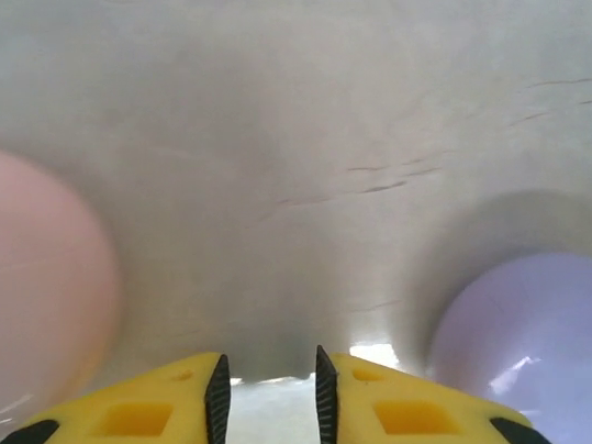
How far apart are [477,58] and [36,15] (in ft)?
0.276

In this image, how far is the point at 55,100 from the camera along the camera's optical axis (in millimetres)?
73

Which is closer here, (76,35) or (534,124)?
(76,35)

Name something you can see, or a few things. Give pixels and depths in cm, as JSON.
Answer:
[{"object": "lilac case", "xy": [550, 348], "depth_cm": 8.9}]

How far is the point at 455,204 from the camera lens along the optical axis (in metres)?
0.098

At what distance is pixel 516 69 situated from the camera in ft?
0.306

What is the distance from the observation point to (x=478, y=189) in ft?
0.322

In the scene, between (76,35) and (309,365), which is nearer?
(76,35)

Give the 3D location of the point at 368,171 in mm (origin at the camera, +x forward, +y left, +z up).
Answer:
(90, -15, 10)

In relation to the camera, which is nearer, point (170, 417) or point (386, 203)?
point (170, 417)

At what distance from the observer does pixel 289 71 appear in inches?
3.21

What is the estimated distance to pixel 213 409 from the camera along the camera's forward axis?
7.8 cm

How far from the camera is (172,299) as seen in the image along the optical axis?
0.284ft

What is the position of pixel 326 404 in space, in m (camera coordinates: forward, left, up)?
(0.086, -0.006, -0.036)

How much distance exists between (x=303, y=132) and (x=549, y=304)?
0.202 feet

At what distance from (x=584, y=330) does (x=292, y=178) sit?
2.62 inches

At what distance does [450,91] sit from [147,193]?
6.5cm

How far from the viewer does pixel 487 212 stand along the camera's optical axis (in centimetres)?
10.0
